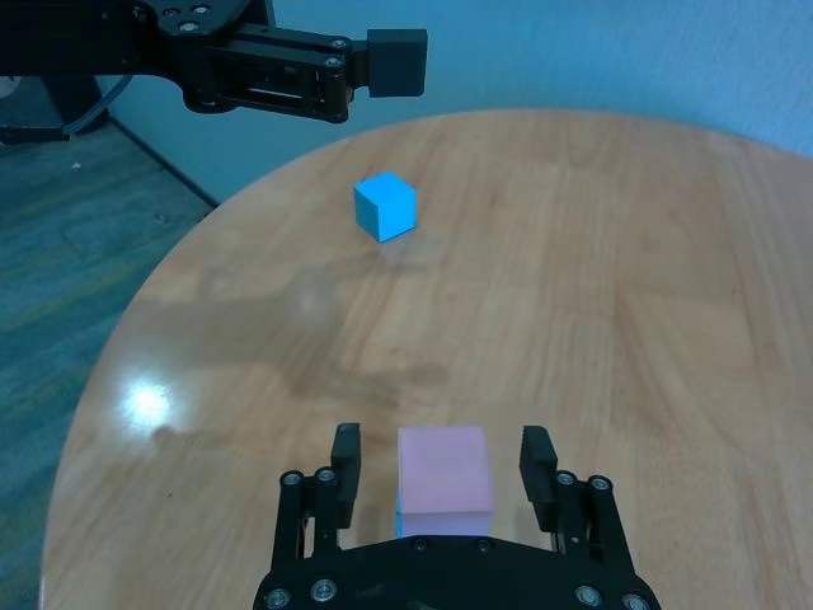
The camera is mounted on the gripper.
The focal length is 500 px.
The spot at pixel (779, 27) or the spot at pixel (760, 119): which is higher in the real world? spot at pixel (779, 27)
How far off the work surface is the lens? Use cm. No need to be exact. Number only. 22
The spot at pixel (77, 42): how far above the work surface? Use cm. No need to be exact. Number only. 16
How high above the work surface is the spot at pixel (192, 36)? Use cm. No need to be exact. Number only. 17
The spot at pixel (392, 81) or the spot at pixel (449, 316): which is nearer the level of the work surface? spot at pixel (449, 316)
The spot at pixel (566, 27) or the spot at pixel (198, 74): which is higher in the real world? spot at pixel (198, 74)
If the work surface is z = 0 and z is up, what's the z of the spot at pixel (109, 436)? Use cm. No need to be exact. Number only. 0
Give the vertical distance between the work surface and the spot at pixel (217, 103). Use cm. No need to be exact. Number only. 15
